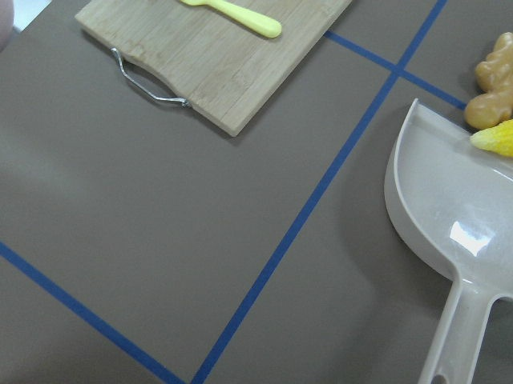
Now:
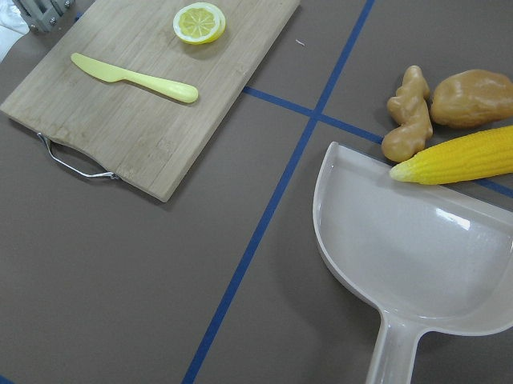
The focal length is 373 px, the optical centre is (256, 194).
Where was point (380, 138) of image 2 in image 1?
[462, 102]
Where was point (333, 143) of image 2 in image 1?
[416, 100]
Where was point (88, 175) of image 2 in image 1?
[159, 98]
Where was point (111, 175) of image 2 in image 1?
[182, 101]
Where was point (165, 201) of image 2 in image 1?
[234, 135]
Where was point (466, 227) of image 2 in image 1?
out of view
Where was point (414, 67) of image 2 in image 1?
[508, 34]
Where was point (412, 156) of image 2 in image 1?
[497, 124]
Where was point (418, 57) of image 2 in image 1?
[510, 23]
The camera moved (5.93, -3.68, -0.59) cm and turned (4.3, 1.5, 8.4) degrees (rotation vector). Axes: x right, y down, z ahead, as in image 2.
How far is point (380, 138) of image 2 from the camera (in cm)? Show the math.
In image 1: (462, 102)
Lens distortion: small
With the camera's turn undone = (462, 102) rotated by (-4.3, -1.5, -8.4) degrees = (433, 105)
Parallax in x = 433 − 380 = 53 px
Pixels from centre = 433 − 256 = 177 px
Depth = (focal length × move right − pixels from centre × move ahead) ÷ parallax = (373 × 5.93 − 177 × (-0.59)) ÷ 53 = (2211.89 − (-104.43)) ÷ 53 = 2316.32 ÷ 53 = 43.7 cm
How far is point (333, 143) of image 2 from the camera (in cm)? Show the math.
In image 1: (416, 100)
Lens distortion: small
With the camera's turn undone = (416, 100) rotated by (-4.3, -1.5, -8.4) degrees = (389, 109)
Parallax in x = 389 − 333 = 56 px
Pixels from centre = 389 − 256 = 133 px
Depth = (focal length × move right − pixels from centre × move ahead) ÷ parallax = (373 × 5.93 − 133 × (-0.59)) ÷ 56 = (2211.89 − (-78.47)) ÷ 56 = 2290.36 ÷ 56 = 40.9 cm
